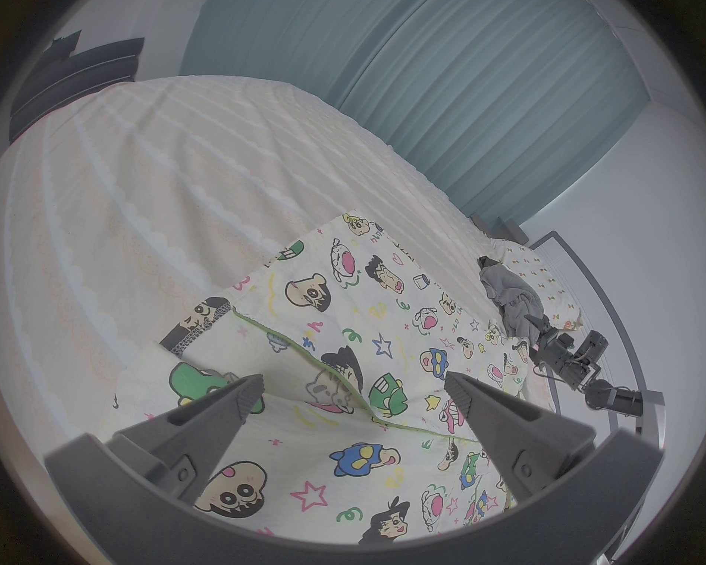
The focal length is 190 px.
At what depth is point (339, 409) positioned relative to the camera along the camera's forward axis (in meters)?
0.127

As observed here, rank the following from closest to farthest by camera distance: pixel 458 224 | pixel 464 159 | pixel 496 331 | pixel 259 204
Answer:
1. pixel 259 204
2. pixel 496 331
3. pixel 458 224
4. pixel 464 159

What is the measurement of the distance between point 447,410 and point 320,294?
20.0 centimetres

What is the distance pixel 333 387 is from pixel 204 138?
0.383m

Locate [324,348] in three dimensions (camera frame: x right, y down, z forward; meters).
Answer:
(-0.021, 0.050, 0.141)

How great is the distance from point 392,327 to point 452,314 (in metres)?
0.153

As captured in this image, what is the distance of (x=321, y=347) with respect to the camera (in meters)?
0.140

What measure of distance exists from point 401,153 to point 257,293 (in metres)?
1.445

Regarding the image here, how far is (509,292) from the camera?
19.88 inches

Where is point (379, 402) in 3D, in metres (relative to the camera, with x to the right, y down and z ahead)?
(0.023, 0.106, 0.154)

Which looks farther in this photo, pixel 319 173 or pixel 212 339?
pixel 319 173

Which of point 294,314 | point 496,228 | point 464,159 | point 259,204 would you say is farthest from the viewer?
point 496,228

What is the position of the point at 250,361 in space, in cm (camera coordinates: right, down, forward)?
(-7.1, 5.4, 11.8)

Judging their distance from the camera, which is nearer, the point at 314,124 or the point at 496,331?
the point at 496,331

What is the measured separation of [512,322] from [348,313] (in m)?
0.561

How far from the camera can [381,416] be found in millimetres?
143

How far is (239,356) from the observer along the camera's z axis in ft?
0.377

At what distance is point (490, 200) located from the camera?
128.9 centimetres

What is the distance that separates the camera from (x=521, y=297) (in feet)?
1.584

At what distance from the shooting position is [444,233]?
0.516 metres

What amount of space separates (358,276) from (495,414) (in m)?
0.191

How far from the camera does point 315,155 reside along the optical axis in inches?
13.95

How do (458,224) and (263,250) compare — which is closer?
(263,250)
